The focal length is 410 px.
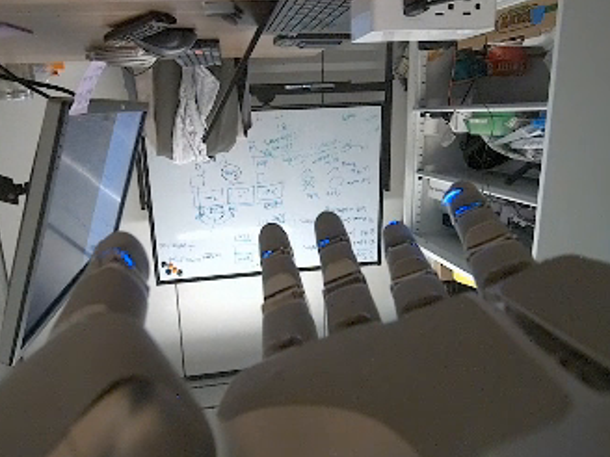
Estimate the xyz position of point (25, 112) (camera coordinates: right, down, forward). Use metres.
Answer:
(-1.398, -0.532, 1.934)

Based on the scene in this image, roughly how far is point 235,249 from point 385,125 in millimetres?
951

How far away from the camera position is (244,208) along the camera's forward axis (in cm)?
204.9

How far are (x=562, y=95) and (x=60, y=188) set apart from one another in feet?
4.663

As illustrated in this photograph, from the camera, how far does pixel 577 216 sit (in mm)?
1459

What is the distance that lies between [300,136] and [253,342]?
1203 millimetres

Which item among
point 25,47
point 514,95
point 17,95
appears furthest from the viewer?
point 514,95

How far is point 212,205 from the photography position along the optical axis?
2.010 metres

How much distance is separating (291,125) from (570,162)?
1.121 meters

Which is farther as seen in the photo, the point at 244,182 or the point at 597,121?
the point at 244,182

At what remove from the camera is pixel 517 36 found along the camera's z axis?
1485mm

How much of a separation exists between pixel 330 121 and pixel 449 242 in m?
0.829

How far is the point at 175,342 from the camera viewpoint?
2.411 metres

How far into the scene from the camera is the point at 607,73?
1.355 metres

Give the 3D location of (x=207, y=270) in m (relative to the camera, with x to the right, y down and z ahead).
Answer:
(-0.512, 0.198, 2.092)

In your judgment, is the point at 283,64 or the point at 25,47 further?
the point at 283,64

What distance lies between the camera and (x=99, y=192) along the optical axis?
0.832 metres

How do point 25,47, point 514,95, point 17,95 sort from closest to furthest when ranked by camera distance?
point 25,47 < point 17,95 < point 514,95

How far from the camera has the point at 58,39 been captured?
0.789m

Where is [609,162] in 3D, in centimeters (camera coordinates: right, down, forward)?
(98.3, -19.9, 143.4)

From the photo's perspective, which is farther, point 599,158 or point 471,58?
point 471,58

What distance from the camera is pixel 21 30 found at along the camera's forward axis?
682 millimetres

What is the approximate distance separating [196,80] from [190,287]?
1.298 m
